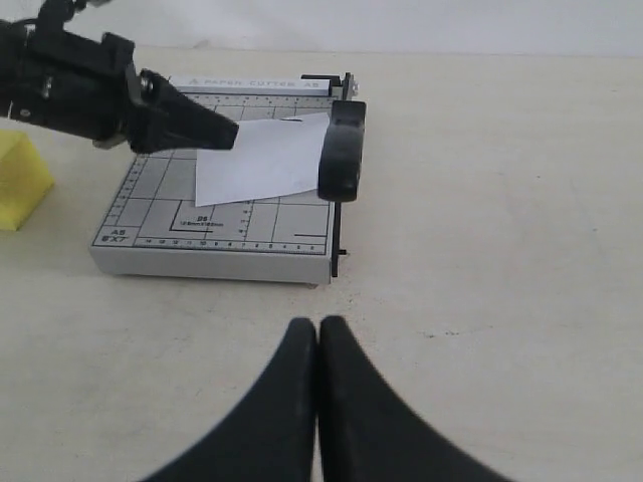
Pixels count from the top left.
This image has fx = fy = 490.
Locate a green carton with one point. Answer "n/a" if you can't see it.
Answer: n/a
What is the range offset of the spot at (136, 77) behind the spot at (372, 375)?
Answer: 235 mm
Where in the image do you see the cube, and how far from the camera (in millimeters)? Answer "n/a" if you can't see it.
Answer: (19, 181), 417 mm
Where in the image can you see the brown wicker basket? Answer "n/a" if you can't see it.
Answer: n/a
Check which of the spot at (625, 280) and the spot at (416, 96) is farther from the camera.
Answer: The spot at (416, 96)
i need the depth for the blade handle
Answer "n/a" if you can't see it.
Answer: 230 mm
